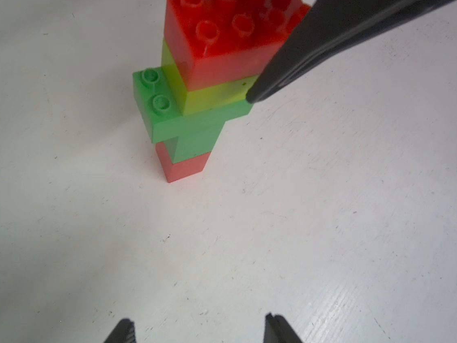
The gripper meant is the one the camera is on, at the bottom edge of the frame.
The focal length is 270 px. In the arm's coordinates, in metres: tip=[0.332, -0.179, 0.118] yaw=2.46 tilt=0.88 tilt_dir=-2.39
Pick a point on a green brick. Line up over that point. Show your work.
Green brick: at (167, 124)
Where the gripper would land: (180, 314)
Error right in the image ~ -0.018 m
Error up in the image ~ 0.087 m
Image right, in the arm's axes = (cos(yaw), sin(yaw)) = (cos(2.46), sin(2.46)) = (-0.777, 0.630)
Image up, in the arm's axes = (-sin(yaw), cos(yaw)) = (-0.630, -0.777)
Move = error right * image right + error up * image up = -0.018 * (-0.777, 0.630) + 0.087 * (-0.630, -0.777) = (-0.041, -0.079) m
New position = tip + move = (0.332, -0.179) + (-0.041, -0.079) = (0.291, -0.258) m
Distance to move = sqrt((-0.041)**2 + (-0.079)**2) = 0.089 m
Lined up already (within 0.02 m)? 0.089 >= 0.02, so no
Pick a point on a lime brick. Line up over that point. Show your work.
Lime brick: at (223, 93)
Where the gripper would land: (180, 314)
Error right in the image ~ 0.009 m
Error up in the image ~ 0.097 m
Image right, in the arm's axes = (cos(yaw), sin(yaw)) = (cos(2.46), sin(2.46)) = (-0.777, 0.630)
Image up, in the arm's axes = (-sin(yaw), cos(yaw)) = (-0.630, -0.777)
Move = error right * image right + error up * image up = 0.009 * (-0.777, 0.630) + 0.097 * (-0.630, -0.777) = (-0.068, -0.070) m
New position = tip + move = (0.332, -0.179) + (-0.068, -0.070) = (0.264, -0.249) m
Distance to move = sqrt((-0.068)**2 + (-0.070)**2) = 0.098 m
Lined up already (within 0.02 m)? 0.098 >= 0.02, so no
